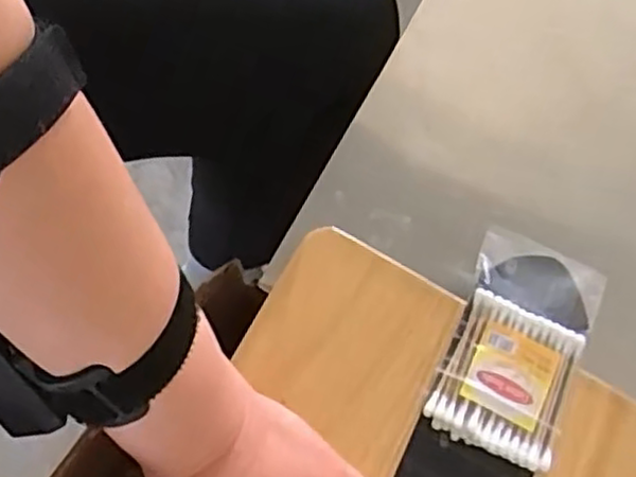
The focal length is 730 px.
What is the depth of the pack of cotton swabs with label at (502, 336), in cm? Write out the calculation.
Edges: (553, 251), (481, 450)
True size ~ 11.0 cm
Size in pixels = sqrt((553 - 481)**2 + (450 - 251)**2) = 212 px
Depth = focal length * true size / size in pixels = 730 * 11.0 / 212 = 37.9 cm
